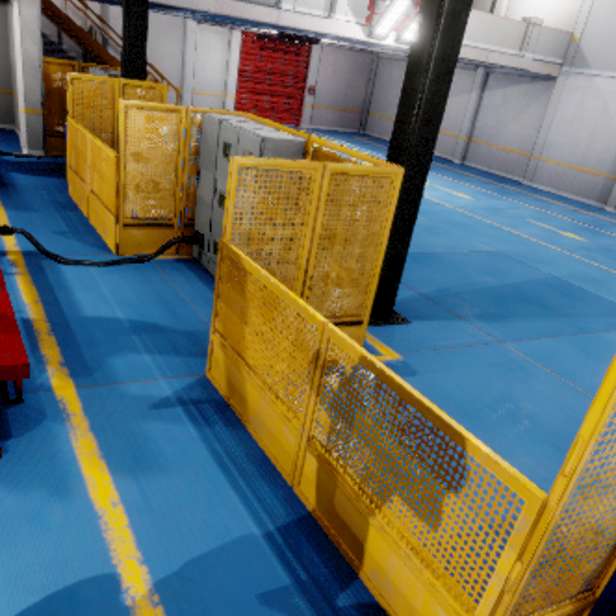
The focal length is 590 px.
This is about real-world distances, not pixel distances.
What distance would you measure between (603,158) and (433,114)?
17.2 m

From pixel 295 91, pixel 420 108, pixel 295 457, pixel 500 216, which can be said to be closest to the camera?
pixel 295 457

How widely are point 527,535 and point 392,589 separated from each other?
4.23ft

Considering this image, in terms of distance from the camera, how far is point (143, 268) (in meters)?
9.13

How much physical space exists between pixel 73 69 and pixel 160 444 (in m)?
13.4

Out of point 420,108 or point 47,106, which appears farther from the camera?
point 47,106

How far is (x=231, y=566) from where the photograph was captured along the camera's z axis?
12.7ft

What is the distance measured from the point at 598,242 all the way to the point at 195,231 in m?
11.7

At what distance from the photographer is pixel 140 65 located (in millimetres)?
13070

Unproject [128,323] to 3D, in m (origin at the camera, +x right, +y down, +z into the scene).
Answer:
(-2.22, 0.24, 7.22)

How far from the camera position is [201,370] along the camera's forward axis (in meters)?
6.43

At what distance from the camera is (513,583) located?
2.90 m

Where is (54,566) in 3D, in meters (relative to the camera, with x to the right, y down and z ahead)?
(-1.67, 1.71, 3.59)

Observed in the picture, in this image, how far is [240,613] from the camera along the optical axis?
352cm

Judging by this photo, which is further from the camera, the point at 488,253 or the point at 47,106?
the point at 47,106

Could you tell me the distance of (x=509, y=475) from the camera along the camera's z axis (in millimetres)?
2886

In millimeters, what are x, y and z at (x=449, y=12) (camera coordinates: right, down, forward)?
(1558, -3239, 7386)

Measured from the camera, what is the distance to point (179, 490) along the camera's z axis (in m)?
4.51

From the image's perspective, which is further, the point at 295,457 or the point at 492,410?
the point at 492,410

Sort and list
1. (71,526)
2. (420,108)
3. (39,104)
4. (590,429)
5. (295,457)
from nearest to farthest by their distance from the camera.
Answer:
(590,429), (71,526), (295,457), (420,108), (39,104)

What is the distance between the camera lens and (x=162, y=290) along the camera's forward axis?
842 cm

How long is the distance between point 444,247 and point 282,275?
775 centimetres

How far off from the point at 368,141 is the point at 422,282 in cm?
2155
